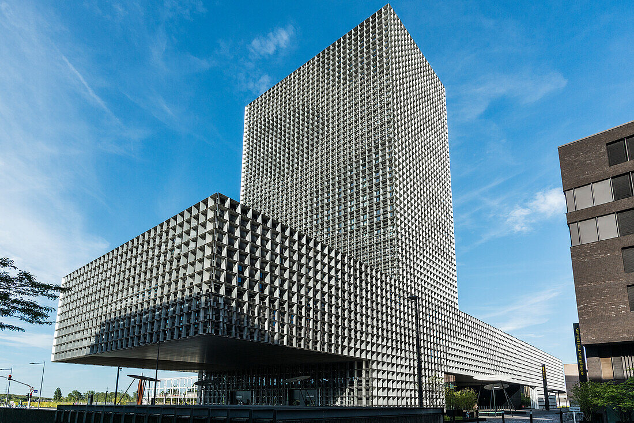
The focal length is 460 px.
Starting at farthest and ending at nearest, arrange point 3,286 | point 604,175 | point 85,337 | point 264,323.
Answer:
1. point 85,337
2. point 264,323
3. point 604,175
4. point 3,286

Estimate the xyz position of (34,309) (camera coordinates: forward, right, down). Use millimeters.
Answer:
(36750, -22505, 7839)

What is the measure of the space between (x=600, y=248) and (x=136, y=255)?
55141 mm

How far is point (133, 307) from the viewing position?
198 ft

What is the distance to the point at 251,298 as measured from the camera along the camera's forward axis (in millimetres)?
53406

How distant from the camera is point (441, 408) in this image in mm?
43625

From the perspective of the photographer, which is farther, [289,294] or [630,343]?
[289,294]

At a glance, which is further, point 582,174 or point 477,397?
point 477,397

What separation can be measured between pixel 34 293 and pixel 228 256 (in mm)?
19672

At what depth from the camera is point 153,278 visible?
5866 cm

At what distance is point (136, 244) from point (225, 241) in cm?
1912

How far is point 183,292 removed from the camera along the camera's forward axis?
5278cm

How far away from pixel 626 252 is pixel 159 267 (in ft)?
167

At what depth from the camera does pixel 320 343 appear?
2461 inches

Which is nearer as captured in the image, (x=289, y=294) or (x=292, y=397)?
(x=289, y=294)

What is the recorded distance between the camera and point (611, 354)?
4075 cm

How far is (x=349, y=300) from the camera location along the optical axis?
70.9 metres

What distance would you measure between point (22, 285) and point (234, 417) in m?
21.3

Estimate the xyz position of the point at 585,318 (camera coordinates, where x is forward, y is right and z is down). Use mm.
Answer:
(42188, 24621, 9790)

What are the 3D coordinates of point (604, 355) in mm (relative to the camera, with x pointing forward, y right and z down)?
(41125, 25699, 12888)

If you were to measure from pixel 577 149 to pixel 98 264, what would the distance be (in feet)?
219

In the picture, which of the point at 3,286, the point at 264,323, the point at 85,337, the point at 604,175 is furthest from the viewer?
the point at 85,337

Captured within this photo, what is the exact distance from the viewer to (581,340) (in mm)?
41938
